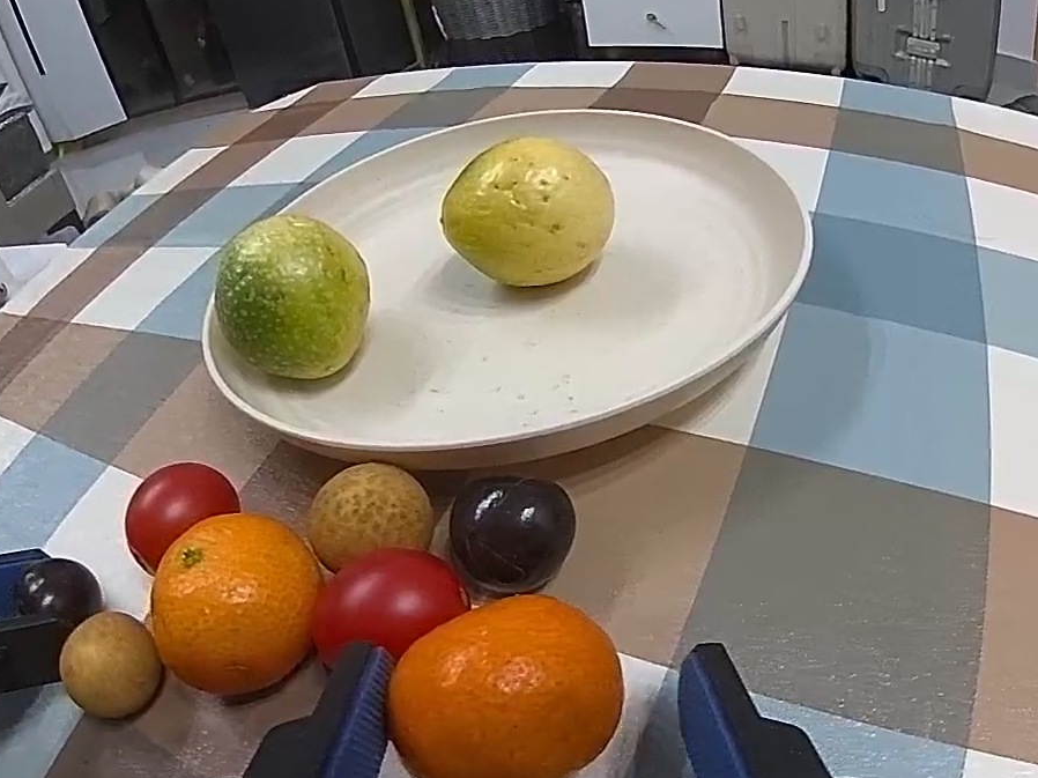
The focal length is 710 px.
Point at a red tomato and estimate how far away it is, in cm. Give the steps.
Location: (388, 595)
Opposite edges: (316, 648), (444, 562)
Size in pixels = √((444 - 316)² + (648 - 562)²) = 154 px
Real size ≈ 3.3 cm
Depth = focal length · real size / size in pixels = 710 · 3.3 / 154 = 15.2 cm
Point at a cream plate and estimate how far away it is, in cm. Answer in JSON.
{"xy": [466, 371], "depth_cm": 21.7}
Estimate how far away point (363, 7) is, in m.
2.158
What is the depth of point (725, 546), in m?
0.164
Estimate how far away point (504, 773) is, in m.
0.107
